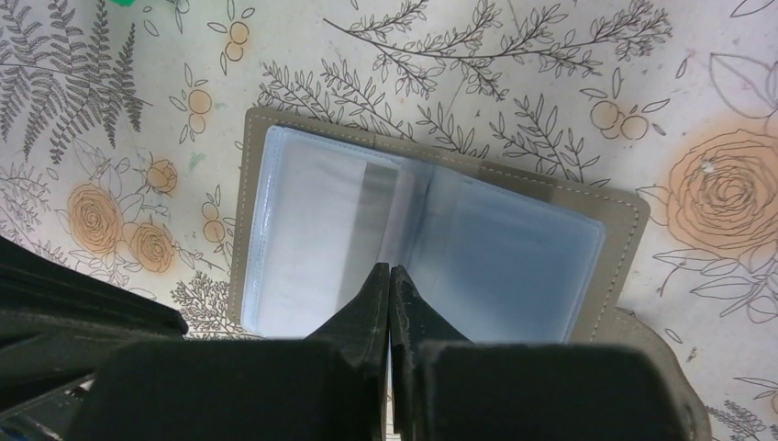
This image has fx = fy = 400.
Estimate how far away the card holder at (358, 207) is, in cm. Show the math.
Physical span ~ 13.8 cm
Edges: (250, 227), (587, 284)
Span in the image = sqrt((587 - 250)**2 + (284 - 227)**2) = 342 px
Distance from the camera = focal length * physical span / span in the image = 400 * 13.8 / 342 = 16.1 cm
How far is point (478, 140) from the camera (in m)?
0.149
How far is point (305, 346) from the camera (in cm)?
3.4
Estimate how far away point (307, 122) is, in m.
0.168
